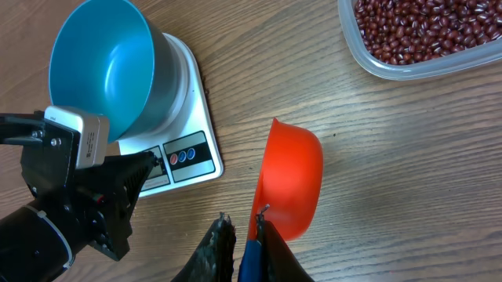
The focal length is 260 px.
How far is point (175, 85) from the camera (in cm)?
30.2
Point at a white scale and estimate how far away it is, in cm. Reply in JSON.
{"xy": [180, 141], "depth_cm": 33.4}
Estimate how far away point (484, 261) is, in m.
0.233
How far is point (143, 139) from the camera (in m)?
0.355
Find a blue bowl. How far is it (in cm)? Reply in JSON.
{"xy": [114, 66], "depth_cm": 35.0}
